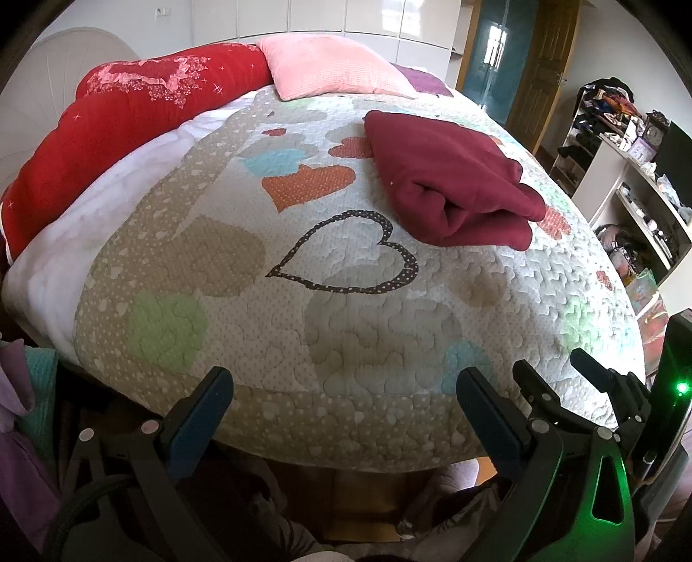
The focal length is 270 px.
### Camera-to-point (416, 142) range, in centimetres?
24.5

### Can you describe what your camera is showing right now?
My black gripper jaws are in front of a bed with a heart-patterned cover, a folded dark red cloth, a pink pillow and rolled red bedding, with cluttered shelves off to the right.

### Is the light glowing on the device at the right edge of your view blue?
No, the light on that device is green.

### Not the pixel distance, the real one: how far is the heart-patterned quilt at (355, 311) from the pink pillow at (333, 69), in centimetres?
65.0

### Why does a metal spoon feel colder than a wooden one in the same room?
Metal conducts heat away from your skin faster than wood does, so it feels colder even at the same temperature.

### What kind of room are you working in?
I'm in a bedroom.

